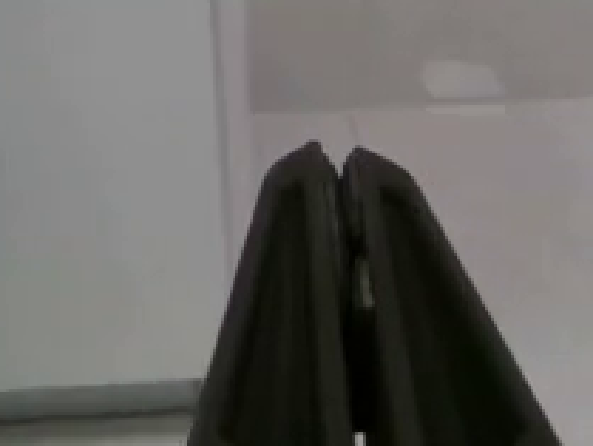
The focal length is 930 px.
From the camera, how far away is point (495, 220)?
107.1cm

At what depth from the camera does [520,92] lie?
130.1cm

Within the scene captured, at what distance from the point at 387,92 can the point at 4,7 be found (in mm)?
803

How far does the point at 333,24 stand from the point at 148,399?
0.571 metres

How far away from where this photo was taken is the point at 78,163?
61.3 centimetres

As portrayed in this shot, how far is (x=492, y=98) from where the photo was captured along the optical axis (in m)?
1.270

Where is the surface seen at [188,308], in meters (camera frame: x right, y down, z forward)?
(-0.083, 0.066, 0.712)

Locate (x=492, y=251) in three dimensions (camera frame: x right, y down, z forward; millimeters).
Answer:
(217, 33, 1039)

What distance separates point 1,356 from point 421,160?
587 mm

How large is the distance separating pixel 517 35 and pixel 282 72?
318 mm

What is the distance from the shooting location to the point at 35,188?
0.626 meters

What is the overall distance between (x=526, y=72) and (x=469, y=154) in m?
0.208

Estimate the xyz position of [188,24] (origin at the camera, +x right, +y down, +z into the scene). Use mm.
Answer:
(-65, -118, 550)

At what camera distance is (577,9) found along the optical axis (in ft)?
4.005

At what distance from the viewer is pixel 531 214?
1078mm

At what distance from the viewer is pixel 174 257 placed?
0.674 m

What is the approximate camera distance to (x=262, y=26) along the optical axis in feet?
3.916
